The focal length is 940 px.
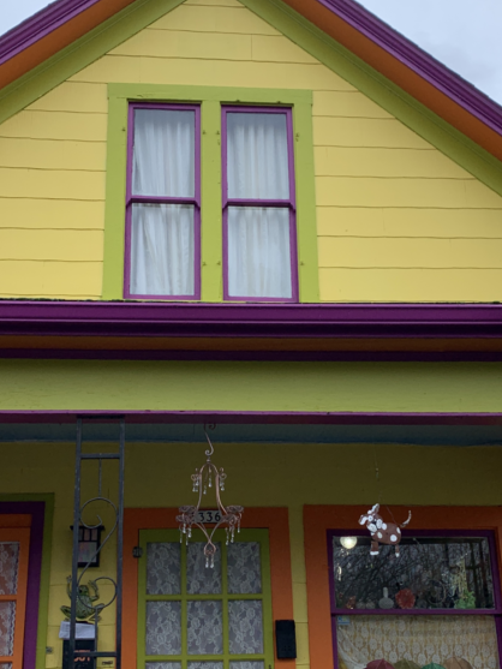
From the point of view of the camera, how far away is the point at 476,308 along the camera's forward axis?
5.51m

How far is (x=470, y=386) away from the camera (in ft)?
18.8

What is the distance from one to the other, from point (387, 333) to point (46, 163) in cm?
321

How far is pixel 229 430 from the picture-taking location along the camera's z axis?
6.67m

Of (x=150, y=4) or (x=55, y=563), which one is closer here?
(x=55, y=563)

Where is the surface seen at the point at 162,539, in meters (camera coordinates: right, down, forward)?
(-0.64, 1.50, 6.74)

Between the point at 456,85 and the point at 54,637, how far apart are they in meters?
5.11

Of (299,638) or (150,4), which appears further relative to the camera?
(150,4)

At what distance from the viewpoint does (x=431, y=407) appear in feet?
18.5

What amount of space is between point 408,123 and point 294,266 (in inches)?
63.3

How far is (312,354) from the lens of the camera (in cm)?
562

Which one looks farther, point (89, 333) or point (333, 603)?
point (333, 603)

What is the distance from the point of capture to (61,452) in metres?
6.88

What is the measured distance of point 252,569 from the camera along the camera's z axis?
22.1ft

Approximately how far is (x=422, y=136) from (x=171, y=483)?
11.3 feet

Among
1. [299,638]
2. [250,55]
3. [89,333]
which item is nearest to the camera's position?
[89,333]

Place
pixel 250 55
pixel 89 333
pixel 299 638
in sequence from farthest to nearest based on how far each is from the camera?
pixel 250 55, pixel 299 638, pixel 89 333

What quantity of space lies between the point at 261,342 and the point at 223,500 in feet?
5.76

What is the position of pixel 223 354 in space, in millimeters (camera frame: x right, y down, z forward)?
(-161, 123, 5572)

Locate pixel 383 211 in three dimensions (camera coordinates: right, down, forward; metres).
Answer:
(1.03, -0.95, 7.40)

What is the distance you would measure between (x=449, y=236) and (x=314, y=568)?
9.09 feet

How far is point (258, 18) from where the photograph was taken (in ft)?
26.1

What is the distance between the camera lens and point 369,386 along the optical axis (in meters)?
5.66
